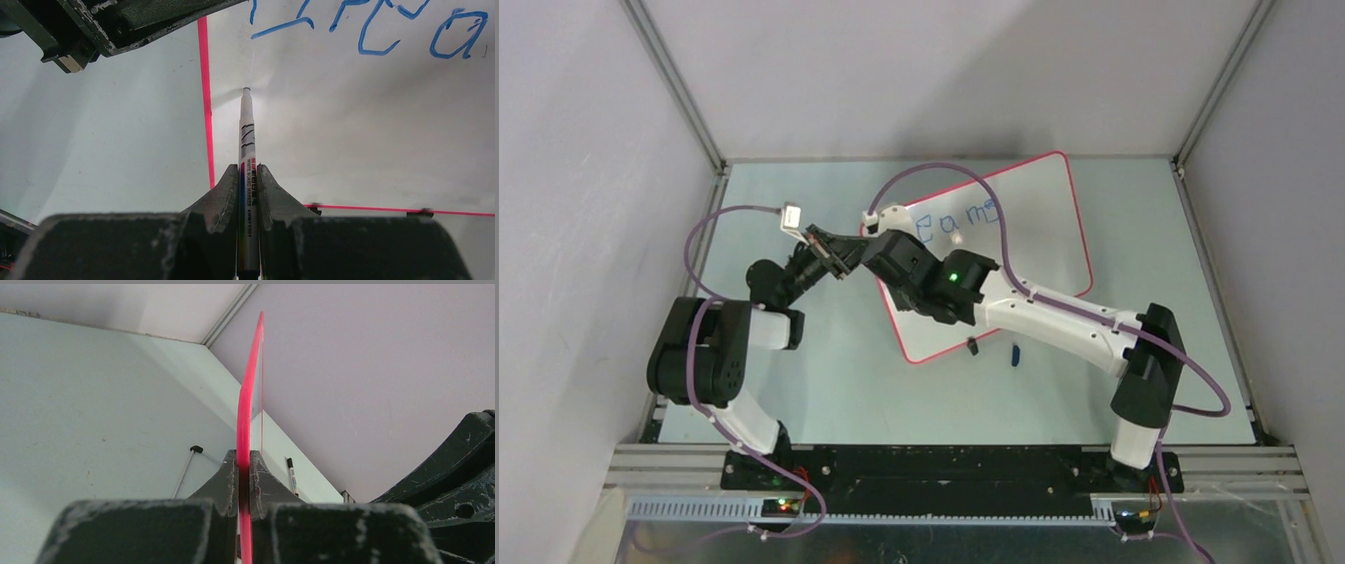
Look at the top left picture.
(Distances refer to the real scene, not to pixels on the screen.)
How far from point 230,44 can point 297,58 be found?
4.4 cm

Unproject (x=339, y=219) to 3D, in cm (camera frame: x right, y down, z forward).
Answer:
(1.2, 1.0, 3.4)

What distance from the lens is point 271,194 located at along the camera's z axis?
0.096 metres

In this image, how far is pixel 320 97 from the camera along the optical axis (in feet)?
0.626

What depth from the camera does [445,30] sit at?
0.493 ft

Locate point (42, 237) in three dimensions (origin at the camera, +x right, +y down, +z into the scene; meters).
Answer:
(-0.027, 0.012, 0.032)

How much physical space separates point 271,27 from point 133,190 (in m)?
0.286

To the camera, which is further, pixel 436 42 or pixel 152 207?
pixel 152 207

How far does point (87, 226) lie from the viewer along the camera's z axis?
3.3 cm

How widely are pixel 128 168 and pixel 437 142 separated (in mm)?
355

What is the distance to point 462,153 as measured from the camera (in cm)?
24.3

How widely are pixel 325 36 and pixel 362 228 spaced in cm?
14.7

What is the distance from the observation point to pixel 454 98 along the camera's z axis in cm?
19.0

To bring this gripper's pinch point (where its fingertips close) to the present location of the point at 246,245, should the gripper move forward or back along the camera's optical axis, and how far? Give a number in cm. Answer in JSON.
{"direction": "back", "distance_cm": 5.5}

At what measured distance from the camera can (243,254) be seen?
0.303 feet

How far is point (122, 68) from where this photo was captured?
331mm

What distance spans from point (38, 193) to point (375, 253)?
42.5cm

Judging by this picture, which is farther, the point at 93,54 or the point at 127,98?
the point at 127,98

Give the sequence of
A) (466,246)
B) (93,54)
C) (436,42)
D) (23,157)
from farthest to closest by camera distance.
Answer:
(466,246), (23,157), (436,42), (93,54)

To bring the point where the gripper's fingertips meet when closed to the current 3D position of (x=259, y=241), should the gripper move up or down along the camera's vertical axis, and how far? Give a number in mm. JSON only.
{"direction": "down", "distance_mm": 21}

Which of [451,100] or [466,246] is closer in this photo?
[451,100]

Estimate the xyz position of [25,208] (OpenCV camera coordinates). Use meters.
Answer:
(-0.296, 0.089, 0.330)

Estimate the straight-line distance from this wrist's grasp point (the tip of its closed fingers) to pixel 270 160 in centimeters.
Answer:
10.7

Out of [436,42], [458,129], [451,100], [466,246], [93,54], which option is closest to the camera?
[93,54]

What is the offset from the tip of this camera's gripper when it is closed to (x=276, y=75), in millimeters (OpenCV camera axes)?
(19, -63, 27)

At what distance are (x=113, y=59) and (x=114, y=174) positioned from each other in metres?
0.153

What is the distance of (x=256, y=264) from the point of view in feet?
0.296
